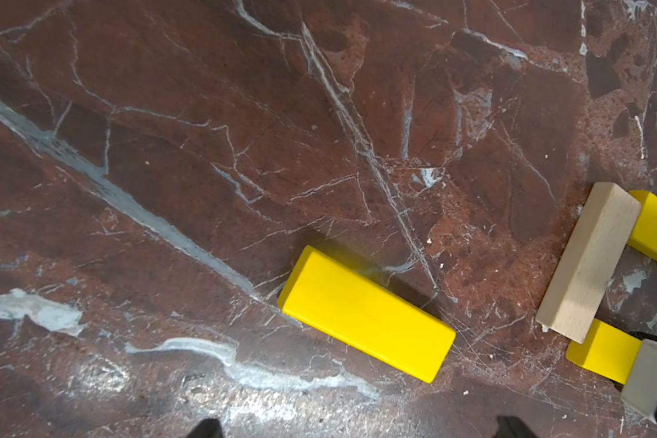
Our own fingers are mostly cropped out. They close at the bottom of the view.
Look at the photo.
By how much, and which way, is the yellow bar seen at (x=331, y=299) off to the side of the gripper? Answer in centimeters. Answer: left: 1.4 centimeters
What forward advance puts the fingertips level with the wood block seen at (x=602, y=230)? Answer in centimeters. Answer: 13.4 centimeters
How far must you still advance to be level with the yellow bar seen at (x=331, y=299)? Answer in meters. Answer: 0.078 meters
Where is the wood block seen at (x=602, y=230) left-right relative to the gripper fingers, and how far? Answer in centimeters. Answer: right: 14.5 centimeters
